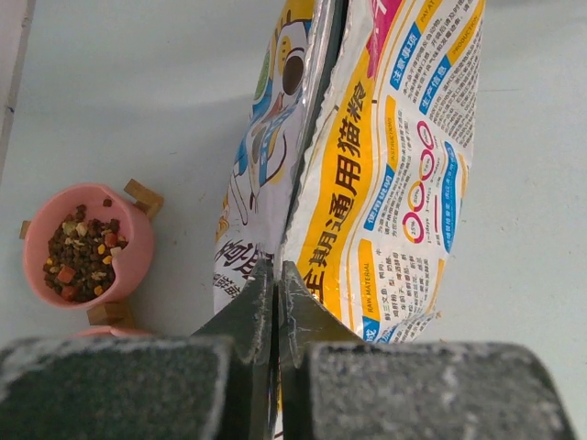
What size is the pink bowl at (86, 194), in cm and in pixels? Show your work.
Actual size ≈ 12.7 cm
Edge pixels: (48, 302), (124, 199)
Apparent size = √((124 − 48)² + (302 − 199)²) = 128 px
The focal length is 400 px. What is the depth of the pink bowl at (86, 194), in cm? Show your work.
Distance from the camera = focal length × actual size ÷ apparent size = 400 × 12.7 ÷ 128 = 39.7 cm
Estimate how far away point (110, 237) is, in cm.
40.4
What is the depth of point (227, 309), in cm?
9.6
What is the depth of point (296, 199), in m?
0.149
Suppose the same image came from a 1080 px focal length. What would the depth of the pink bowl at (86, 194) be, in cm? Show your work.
Distance from the camera = focal length × actual size ÷ apparent size = 1080 × 12.7 ÷ 128 = 107.2 cm
